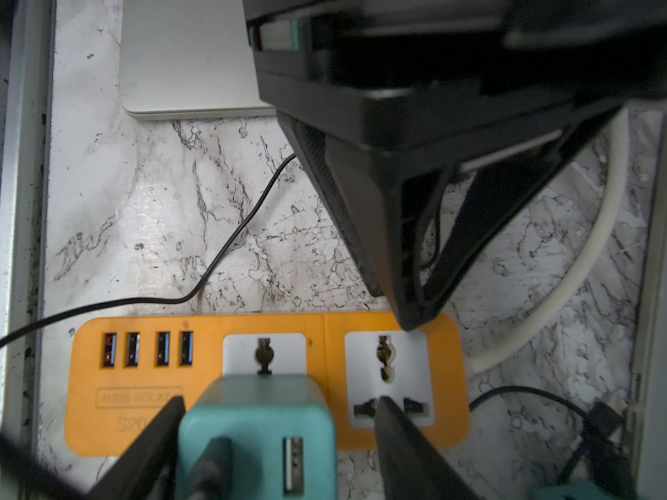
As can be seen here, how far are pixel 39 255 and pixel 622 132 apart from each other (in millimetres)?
327

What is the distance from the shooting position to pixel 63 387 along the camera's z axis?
0.434ft

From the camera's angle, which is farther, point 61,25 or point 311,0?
point 61,25

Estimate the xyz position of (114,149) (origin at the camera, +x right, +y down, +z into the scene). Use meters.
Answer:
(-0.124, -0.053, 0.155)

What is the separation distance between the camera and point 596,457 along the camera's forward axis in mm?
164

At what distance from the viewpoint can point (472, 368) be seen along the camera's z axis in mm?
170

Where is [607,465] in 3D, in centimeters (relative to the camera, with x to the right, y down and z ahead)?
(11.7, 8.8, 16.0)

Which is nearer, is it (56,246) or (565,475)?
(56,246)

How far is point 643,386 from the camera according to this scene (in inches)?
6.81

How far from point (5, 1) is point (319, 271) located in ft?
0.795

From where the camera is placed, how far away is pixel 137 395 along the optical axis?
110 mm

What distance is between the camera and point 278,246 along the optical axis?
0.531 ft

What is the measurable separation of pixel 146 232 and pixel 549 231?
0.221 meters

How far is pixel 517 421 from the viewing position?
0.558 feet

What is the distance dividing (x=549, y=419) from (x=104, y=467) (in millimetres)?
216

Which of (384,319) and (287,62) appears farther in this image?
(384,319)

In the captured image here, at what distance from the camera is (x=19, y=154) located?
0.145m

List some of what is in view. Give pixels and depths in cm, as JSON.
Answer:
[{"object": "orange power strip", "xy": [90, 418], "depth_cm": 10.5}]
